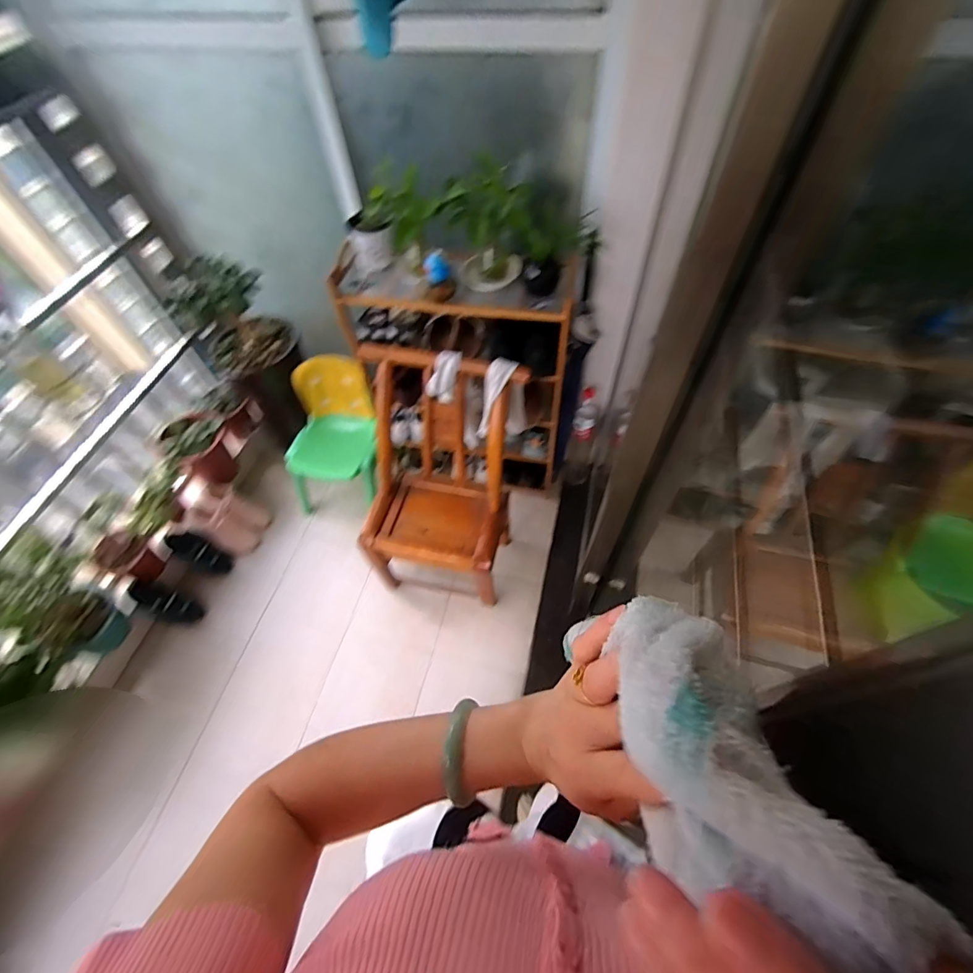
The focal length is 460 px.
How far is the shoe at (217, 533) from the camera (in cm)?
158.8
